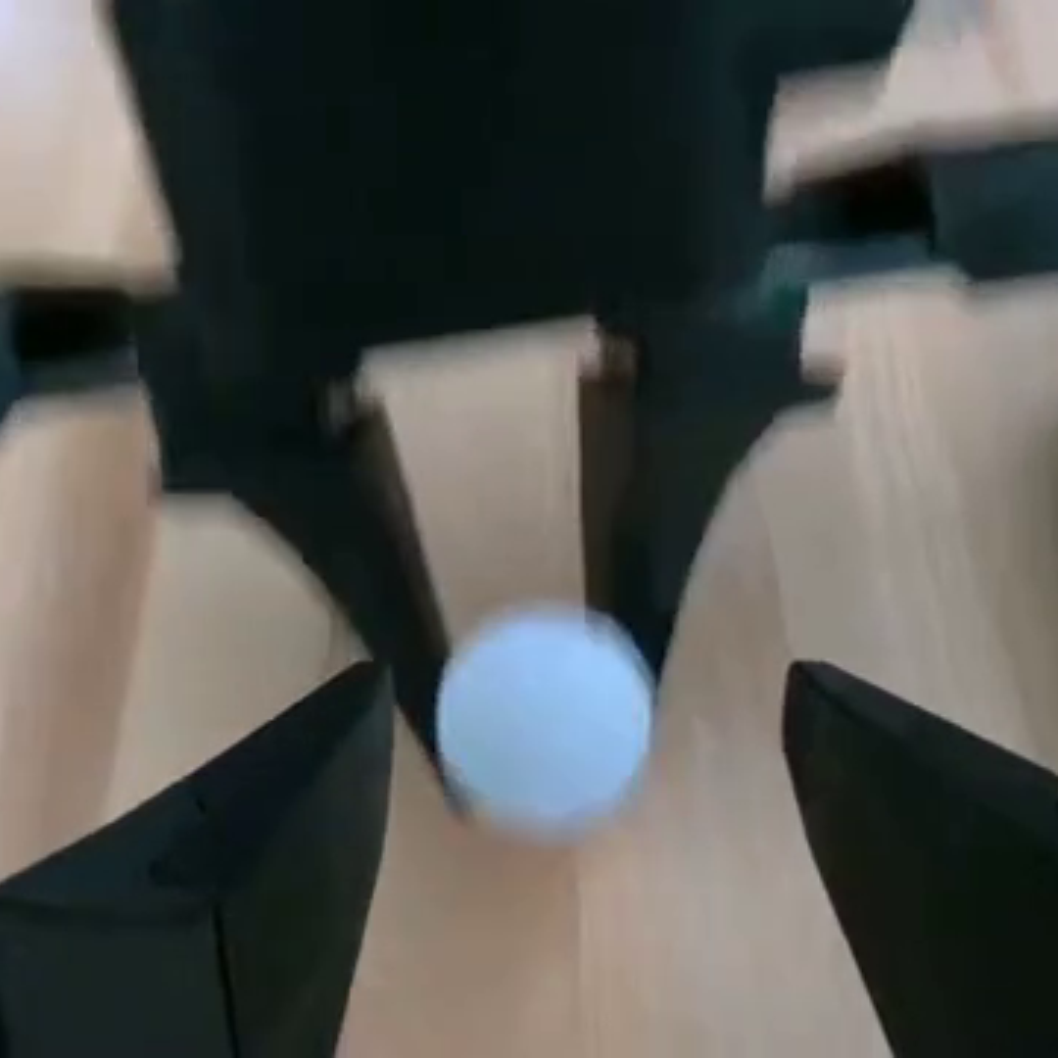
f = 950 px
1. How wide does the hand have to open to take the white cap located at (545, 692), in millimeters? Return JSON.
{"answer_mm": 26}
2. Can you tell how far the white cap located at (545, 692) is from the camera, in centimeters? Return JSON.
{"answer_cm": 11.6}
